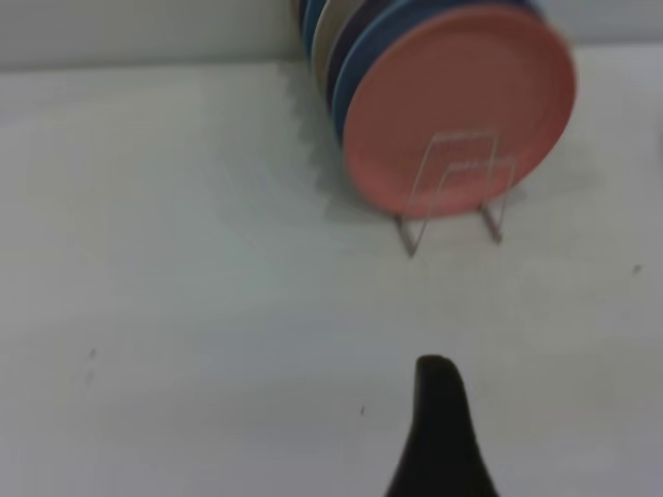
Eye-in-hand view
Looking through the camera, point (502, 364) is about 508 millimeters away.
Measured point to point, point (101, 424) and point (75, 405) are 26 millimeters apart.
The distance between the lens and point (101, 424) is 468 millimeters.
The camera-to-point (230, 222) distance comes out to 589 millimeters.
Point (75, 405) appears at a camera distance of 475 millimeters.
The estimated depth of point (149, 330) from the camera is 516 millimeters.
